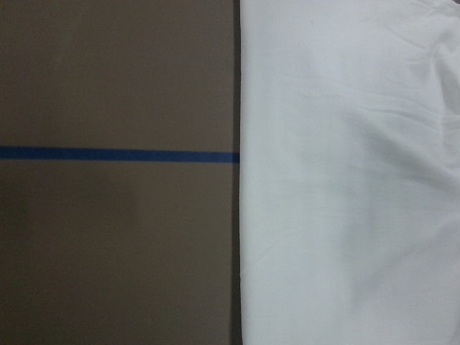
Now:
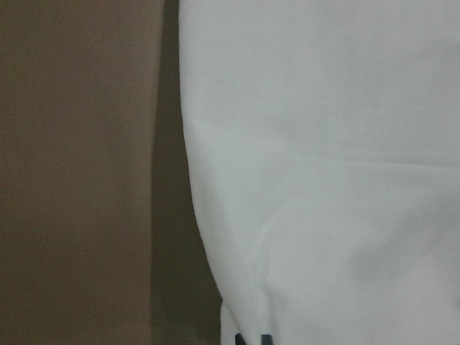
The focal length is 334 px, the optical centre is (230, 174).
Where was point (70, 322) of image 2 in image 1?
out of view
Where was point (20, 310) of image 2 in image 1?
out of view
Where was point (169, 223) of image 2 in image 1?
out of view
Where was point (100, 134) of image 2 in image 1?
[180, 297]
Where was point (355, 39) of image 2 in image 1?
[358, 206]
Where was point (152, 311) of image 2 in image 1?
out of view
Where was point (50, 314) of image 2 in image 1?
out of view
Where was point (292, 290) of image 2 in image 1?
out of view
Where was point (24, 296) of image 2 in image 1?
out of view
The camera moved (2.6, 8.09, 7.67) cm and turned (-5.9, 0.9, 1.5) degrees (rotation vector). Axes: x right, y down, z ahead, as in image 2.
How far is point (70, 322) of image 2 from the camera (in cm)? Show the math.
Same point in image 1: out of view, so can't triangulate
Estimated depth ≈ 15.3 cm
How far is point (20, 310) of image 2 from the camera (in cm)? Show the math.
Same point in image 1: out of view, so can't triangulate
Estimated depth ≈ 14.6 cm
